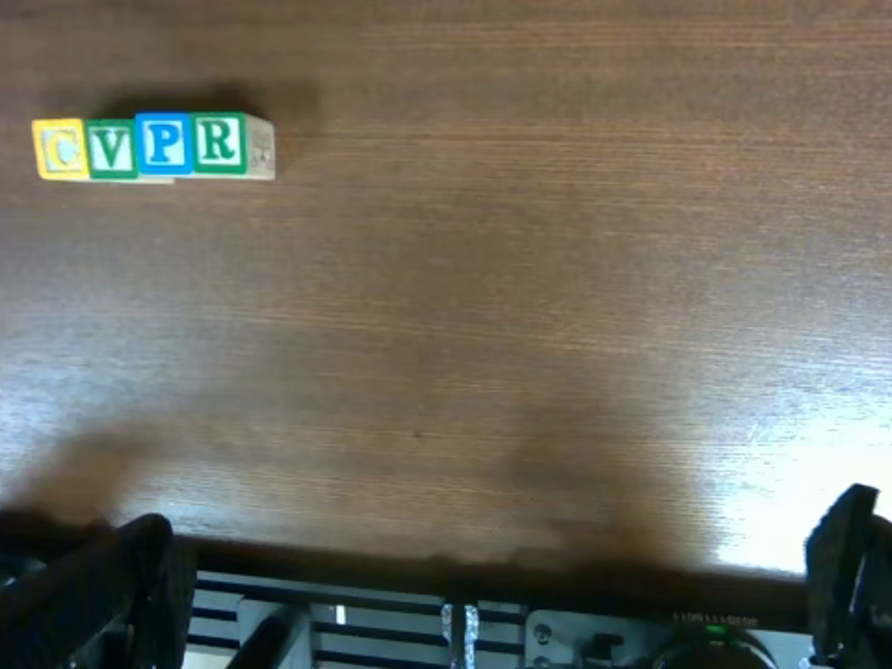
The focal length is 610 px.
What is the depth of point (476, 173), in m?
0.32
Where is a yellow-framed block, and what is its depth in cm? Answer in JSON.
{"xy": [58, 132], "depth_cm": 32.0}
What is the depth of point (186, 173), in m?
0.31
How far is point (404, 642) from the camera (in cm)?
36.7
